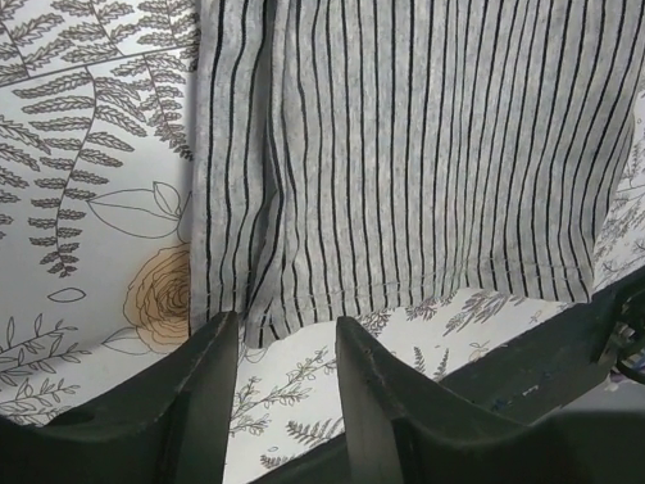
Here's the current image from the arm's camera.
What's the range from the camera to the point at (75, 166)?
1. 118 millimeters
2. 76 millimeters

1

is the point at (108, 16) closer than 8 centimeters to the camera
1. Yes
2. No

2

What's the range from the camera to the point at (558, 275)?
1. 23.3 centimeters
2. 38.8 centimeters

1

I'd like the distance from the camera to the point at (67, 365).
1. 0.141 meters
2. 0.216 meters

1

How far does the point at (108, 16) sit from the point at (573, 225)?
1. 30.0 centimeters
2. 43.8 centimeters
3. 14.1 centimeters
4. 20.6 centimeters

4

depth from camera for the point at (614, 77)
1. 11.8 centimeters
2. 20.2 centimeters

2

